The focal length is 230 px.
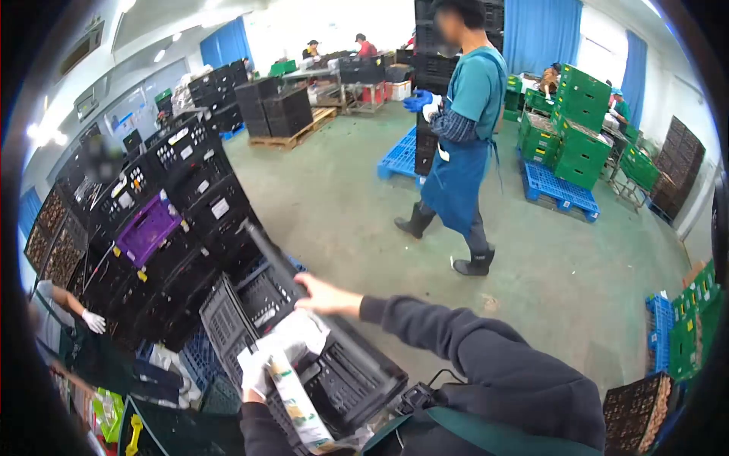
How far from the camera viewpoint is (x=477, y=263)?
132.7 cm

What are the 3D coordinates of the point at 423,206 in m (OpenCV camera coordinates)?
(0.303, -0.147, 1.461)

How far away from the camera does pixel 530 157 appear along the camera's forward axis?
1871 millimetres

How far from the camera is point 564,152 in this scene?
1.578m

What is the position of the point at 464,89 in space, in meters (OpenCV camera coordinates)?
(0.297, -0.468, 0.635)

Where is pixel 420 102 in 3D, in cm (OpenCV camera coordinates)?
(22.5, -63.2, 101.8)

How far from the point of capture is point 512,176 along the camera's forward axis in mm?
2027

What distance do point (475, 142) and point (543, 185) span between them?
56.50 inches

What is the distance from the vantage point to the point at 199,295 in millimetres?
1094

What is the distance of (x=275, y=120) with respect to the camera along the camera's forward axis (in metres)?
2.374

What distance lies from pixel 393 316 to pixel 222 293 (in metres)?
0.546

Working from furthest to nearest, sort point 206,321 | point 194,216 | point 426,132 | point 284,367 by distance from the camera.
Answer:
point 426,132 > point 194,216 > point 206,321 > point 284,367

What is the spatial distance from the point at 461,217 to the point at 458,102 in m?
0.609

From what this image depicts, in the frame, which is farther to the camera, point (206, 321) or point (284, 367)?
point (206, 321)

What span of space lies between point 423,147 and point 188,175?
1.608 m

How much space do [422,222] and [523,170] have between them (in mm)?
1323

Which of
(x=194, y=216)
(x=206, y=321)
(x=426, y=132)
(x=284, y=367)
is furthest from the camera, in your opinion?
(x=426, y=132)

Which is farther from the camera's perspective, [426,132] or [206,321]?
[426,132]

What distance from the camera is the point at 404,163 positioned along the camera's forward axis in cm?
202.0

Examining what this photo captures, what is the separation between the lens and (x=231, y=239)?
1.210m

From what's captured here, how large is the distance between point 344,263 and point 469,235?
86.4 cm

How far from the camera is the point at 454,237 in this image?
5.565ft
